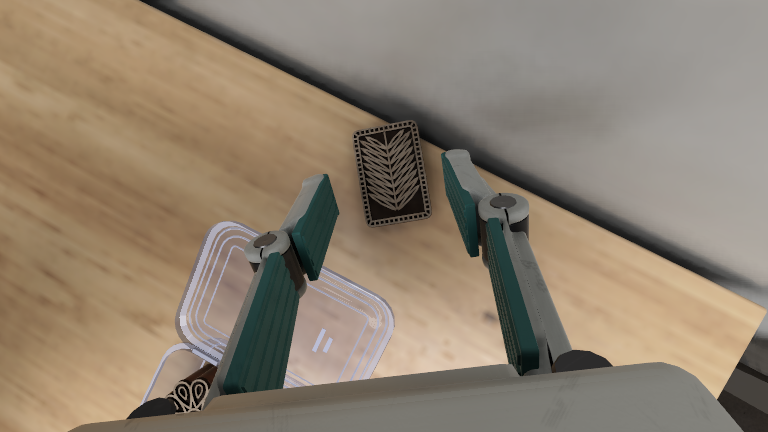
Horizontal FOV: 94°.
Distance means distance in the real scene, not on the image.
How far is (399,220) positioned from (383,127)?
0.059 meters

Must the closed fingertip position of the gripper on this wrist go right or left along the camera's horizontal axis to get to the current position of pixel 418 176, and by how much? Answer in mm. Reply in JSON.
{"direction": "right", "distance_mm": 19}

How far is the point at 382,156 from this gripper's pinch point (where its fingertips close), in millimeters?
59

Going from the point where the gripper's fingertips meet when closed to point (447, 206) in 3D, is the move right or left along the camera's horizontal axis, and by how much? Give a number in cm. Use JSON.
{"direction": "right", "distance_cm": 4.2}

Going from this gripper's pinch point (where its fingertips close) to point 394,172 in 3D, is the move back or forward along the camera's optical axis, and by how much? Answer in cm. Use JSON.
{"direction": "forward", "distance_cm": 5.0}

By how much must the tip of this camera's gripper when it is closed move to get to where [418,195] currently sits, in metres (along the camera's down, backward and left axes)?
(-0.005, -0.048, -0.020)

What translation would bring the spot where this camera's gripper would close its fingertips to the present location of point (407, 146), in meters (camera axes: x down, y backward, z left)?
(-0.035, -0.047, -0.013)

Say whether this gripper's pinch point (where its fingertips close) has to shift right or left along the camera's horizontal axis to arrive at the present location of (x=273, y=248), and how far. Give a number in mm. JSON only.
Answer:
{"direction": "left", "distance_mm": 41}

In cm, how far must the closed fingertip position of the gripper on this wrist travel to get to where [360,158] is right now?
6.0

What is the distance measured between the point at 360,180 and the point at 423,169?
40mm

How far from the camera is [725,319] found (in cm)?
22.5

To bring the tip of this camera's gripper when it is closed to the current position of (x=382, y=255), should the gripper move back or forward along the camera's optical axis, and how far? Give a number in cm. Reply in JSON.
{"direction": "forward", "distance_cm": 7.8}

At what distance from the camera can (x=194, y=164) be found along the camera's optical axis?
26.7 cm

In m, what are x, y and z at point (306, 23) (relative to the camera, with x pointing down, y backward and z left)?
(-0.096, -0.178, 0.039)

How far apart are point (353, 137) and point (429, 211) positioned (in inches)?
2.61

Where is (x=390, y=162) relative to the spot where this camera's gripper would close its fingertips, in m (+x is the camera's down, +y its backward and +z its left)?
(-0.025, -0.048, -0.002)

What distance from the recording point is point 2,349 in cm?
28.3

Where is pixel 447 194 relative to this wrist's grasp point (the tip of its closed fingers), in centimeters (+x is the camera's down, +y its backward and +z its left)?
(-0.3, -0.8, -3.0)

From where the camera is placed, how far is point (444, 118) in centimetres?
21.5

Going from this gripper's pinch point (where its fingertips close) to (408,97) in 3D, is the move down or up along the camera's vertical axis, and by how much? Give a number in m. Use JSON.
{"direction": "up", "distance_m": 0.062}
